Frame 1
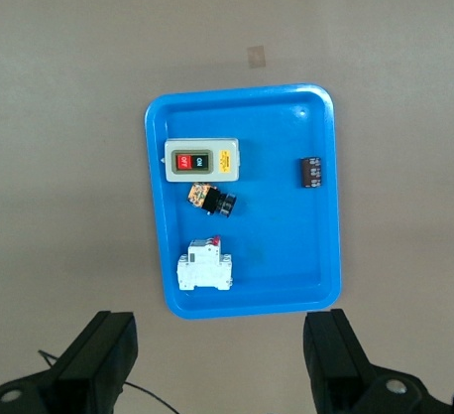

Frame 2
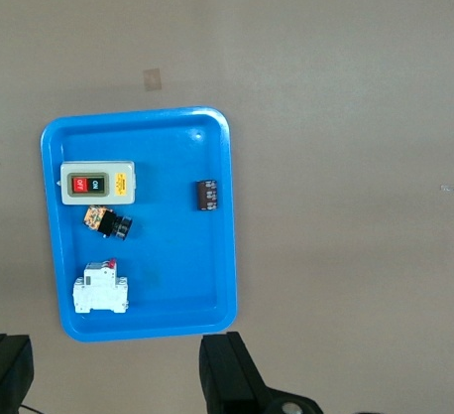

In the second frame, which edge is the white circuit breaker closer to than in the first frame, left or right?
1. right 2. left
2
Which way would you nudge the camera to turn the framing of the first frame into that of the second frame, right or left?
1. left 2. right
2
